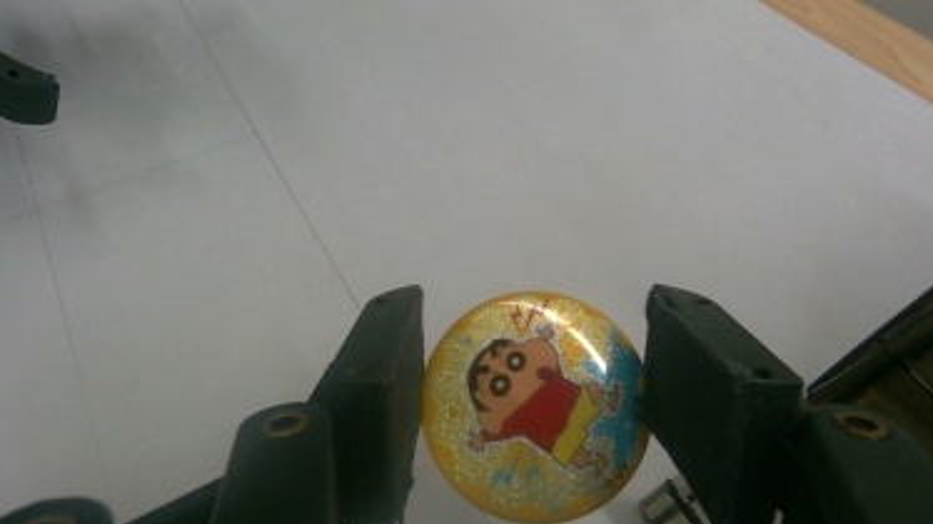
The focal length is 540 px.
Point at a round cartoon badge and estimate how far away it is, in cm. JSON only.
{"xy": [535, 432], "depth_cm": 8.3}
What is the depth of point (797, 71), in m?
0.289
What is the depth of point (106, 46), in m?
0.277
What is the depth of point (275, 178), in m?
0.233
